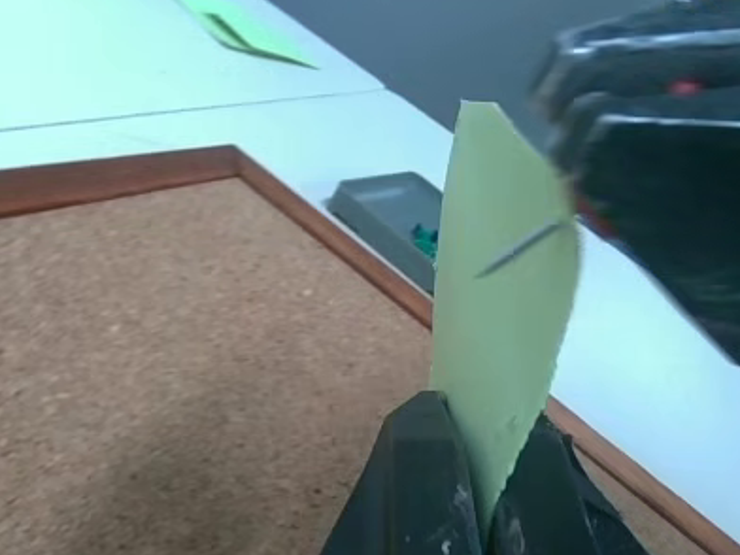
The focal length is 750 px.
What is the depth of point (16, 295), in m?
0.179
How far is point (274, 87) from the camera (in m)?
0.456
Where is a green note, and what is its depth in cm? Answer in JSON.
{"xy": [499, 321], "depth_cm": 7.4}
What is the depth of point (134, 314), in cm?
19.8
